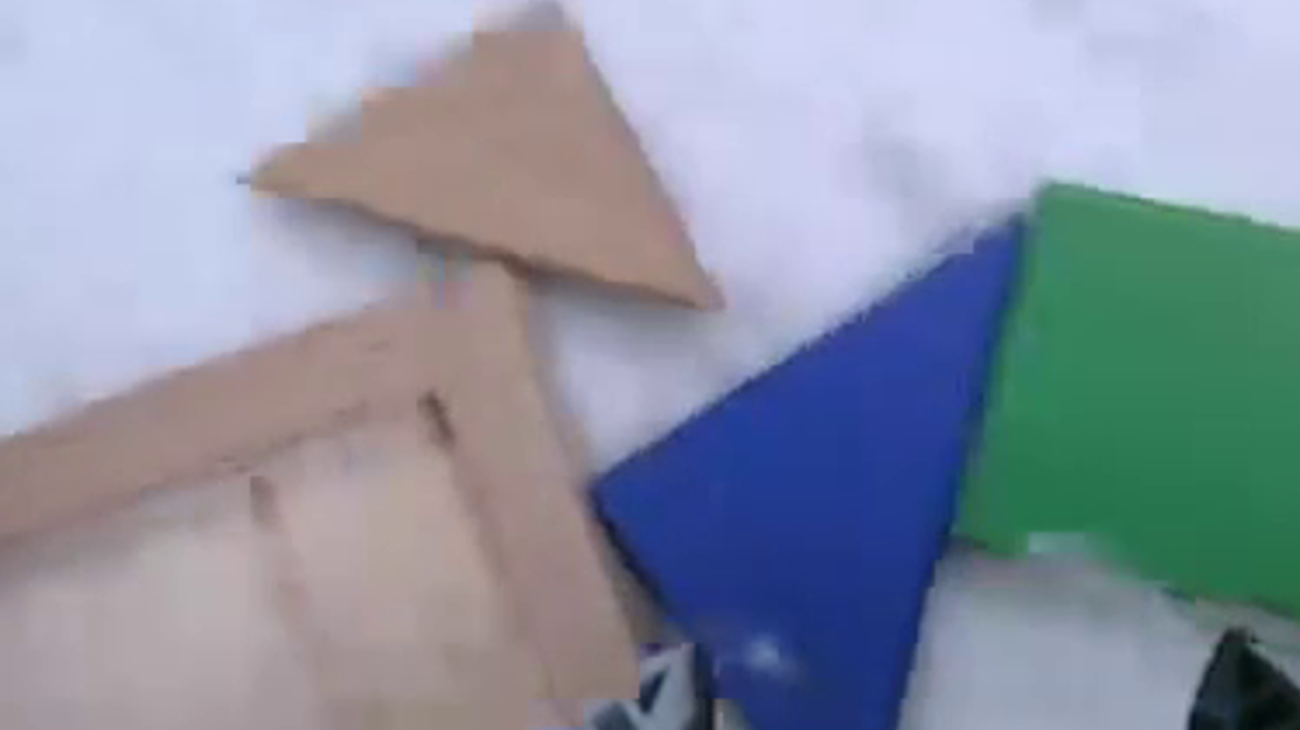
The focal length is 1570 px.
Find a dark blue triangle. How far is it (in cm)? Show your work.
Pixel: (829, 498)
Edges: (624, 459), (946, 546)
Span in pixels = sqrt((946 - 624)^2 + (546 - 459)^2) = 334 px
Actual span: about 3.6 cm
Distance = focal length * actual span / span in pixels = 1570 * 3.6 / 334 = 16.9 cm
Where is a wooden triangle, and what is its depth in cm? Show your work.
Pixel: (502, 165)
Edges: (478, 256), (549, 9)
Span in pixels = sqrt((549 - 478)^2 + (256 - 9)^2) = 257 px
Actual span: about 2.8 cm
Distance = focal length * actual span / span in pixels = 1570 * 2.8 / 257 = 17.1 cm
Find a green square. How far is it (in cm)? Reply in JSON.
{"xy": [1190, 391], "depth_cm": 16.3}
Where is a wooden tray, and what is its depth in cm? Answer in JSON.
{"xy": [81, 634], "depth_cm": 18.3}
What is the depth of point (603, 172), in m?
0.170
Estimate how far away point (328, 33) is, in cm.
17.7
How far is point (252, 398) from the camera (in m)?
0.177
